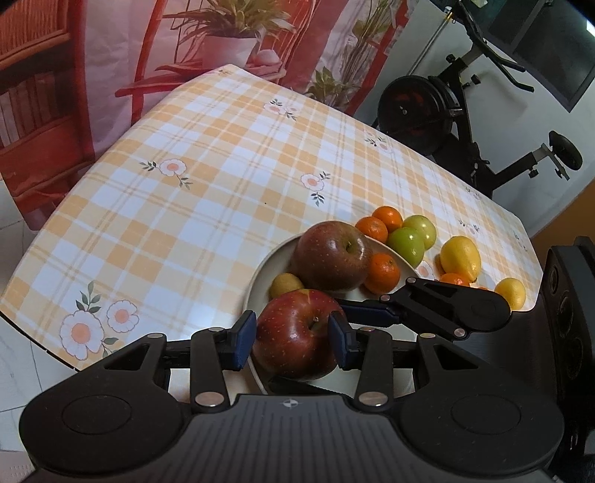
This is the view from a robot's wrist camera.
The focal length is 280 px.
From the camera's viewpoint, the closer of point (454, 279) and point (66, 270) is point (66, 270).
Measured from the camera, point (283, 113) is forty-two centimetres away.
In this image, the depth of point (255, 86) is roughly forty-five centimetres.
